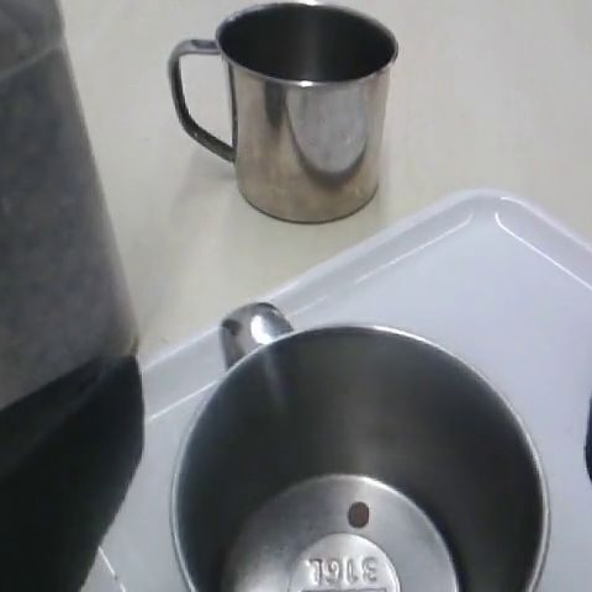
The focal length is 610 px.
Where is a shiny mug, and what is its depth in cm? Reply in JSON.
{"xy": [308, 64], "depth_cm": 32.5}
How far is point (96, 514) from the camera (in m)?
0.100
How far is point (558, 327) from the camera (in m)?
0.272
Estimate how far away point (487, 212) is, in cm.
31.9
